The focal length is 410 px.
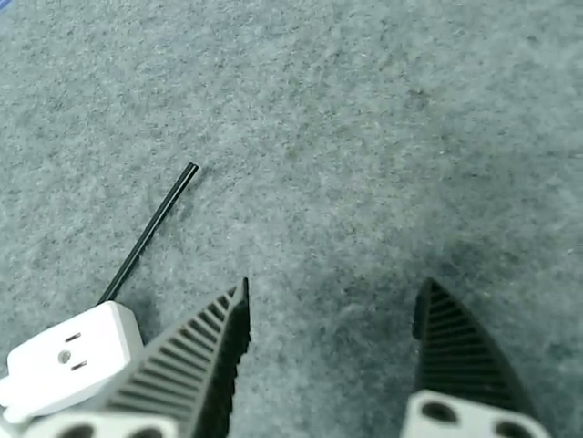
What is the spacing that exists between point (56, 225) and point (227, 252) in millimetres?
103

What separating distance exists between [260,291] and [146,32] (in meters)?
0.19

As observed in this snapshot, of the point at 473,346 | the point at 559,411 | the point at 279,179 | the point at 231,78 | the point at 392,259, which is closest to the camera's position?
the point at 473,346

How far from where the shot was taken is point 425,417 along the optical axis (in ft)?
0.25

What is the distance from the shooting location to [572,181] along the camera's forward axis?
163 mm

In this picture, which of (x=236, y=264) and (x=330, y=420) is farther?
(x=236, y=264)

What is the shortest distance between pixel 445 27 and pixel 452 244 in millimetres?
115

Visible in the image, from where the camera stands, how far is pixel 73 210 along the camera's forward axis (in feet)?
0.73

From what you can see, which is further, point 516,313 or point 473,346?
point 516,313

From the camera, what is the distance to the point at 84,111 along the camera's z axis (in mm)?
252

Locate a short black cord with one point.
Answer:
(145, 234)

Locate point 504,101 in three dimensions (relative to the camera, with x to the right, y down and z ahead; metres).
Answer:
(0.096, -0.053, 0.184)

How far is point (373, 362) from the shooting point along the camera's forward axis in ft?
0.51

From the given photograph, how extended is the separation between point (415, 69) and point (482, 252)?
0.10 meters

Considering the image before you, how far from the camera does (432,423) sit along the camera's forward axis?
0.07 metres

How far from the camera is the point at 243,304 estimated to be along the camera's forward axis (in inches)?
4.59

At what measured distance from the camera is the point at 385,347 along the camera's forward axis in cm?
15.7

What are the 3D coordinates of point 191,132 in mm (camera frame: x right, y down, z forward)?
(-53, -48, 224)
